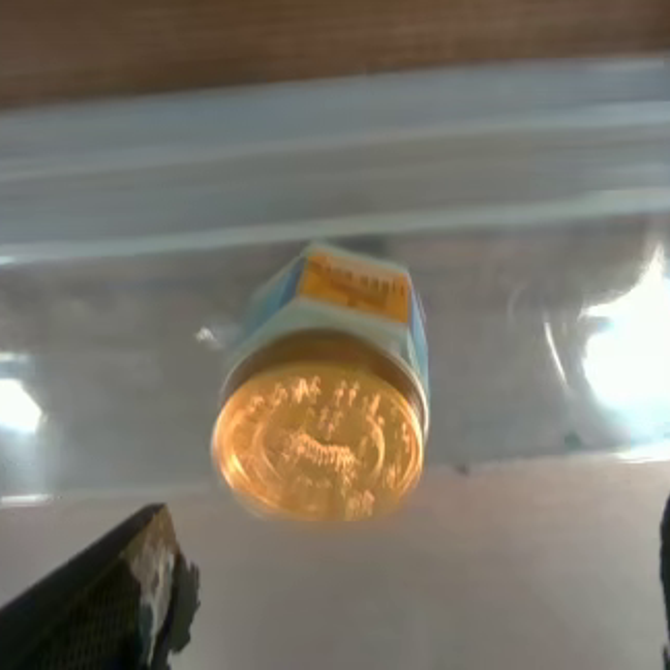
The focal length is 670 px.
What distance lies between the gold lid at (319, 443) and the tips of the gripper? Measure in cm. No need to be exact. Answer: Approx. 3cm.
